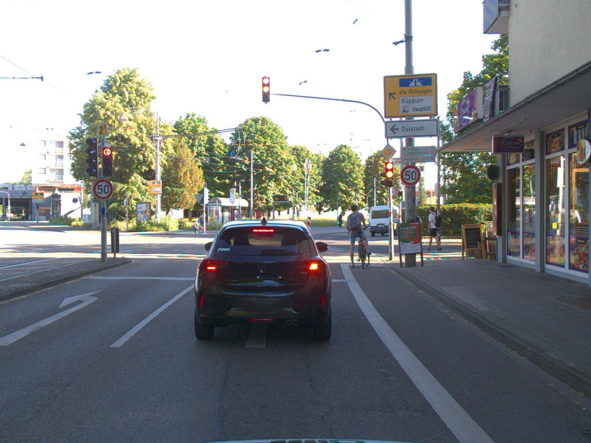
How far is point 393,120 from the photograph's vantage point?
57.8 ft

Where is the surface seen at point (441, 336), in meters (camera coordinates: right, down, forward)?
(1.89, 1.42, 7.74)

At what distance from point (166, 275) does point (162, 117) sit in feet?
172

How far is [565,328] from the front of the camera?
737 cm

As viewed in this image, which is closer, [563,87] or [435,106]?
[563,87]

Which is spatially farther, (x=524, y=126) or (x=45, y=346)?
(x=524, y=126)

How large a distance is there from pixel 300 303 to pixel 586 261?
24.4ft

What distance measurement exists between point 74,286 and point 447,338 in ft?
26.8

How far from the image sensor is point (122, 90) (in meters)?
57.7

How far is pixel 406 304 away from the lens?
10.4 metres

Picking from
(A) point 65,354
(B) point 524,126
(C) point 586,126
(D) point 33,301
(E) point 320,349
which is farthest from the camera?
(B) point 524,126

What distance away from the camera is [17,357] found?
631 cm

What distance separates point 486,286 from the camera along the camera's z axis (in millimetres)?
11618

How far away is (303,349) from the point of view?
6.87m

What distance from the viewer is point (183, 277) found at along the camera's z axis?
14270 mm

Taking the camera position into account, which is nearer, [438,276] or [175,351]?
[175,351]

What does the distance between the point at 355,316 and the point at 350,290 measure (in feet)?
10.6

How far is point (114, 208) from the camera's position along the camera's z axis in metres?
59.2

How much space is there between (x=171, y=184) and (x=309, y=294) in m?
58.4

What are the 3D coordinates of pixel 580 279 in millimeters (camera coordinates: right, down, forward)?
(5663, 1103, 11961)

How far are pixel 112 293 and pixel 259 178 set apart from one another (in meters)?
65.5

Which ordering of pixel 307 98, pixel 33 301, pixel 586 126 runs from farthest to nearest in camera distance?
pixel 307 98
pixel 586 126
pixel 33 301

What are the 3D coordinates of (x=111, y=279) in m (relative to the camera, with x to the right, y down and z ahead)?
(-4.31, 1.30, 13.89)
